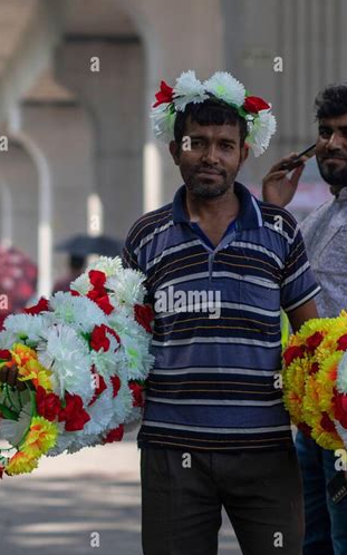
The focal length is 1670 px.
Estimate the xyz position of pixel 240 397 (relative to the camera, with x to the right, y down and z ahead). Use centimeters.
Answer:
(19, 34, 469)

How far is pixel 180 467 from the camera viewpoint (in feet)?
15.4

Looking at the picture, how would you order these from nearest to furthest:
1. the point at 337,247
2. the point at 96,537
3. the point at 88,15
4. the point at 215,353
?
the point at 215,353, the point at 337,247, the point at 96,537, the point at 88,15

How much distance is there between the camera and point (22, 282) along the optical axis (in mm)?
19492

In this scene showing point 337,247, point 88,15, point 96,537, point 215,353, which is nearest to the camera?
point 215,353

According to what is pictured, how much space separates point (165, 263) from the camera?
4.84 m

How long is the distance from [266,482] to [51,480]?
913cm

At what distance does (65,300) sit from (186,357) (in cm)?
43

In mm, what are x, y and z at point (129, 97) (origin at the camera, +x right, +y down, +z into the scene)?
(-750, -3107, 28981)

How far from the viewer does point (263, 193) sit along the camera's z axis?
5.67 m

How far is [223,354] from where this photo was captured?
4.68 meters

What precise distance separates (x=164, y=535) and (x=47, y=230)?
34.9 m

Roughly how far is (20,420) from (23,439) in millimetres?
82

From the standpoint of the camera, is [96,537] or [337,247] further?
[96,537]

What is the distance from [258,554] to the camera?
15.5ft

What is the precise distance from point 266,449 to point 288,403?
0.49ft

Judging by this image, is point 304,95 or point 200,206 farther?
point 304,95

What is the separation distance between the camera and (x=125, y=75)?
28460 mm

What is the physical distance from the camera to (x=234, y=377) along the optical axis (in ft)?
15.4

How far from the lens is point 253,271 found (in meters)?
4.74

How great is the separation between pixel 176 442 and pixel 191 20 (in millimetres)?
17842

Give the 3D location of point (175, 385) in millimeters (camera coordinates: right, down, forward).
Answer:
(6, 305, 4731)

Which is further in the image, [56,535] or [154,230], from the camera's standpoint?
[56,535]
